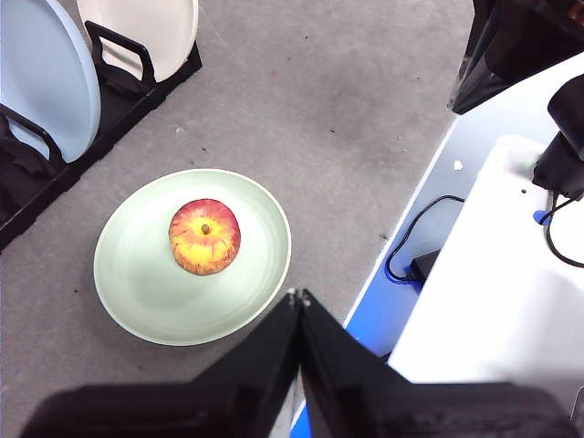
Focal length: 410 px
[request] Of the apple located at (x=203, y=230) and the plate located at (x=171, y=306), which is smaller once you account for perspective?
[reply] apple
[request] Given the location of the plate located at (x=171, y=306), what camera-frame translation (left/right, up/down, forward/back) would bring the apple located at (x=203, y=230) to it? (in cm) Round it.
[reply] left: 4, down: 8, forward: 2
